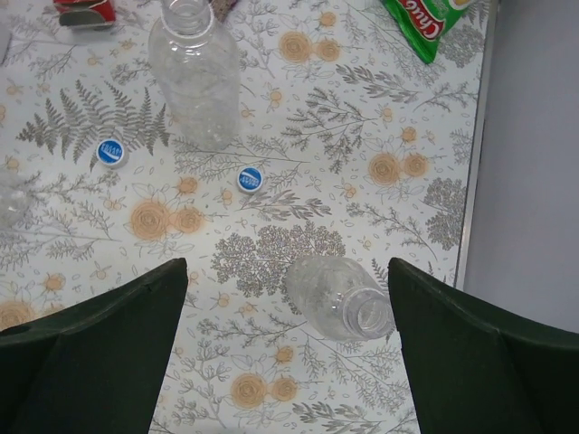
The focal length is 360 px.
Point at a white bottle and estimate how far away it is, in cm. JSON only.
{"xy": [194, 54], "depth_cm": 23.3}
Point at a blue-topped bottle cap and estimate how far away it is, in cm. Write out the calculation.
Location: (250, 178)
Endpoints: (250, 167), (250, 193)
Size in the image = 193 - 167 = 26 px
Real size ≈ 2.8 cm
Depth = focal length · real size / size in the image = 360 · 2.8 / 26 = 38.8 cm
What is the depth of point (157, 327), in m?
0.117
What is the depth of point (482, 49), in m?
0.462
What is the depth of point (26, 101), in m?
0.379
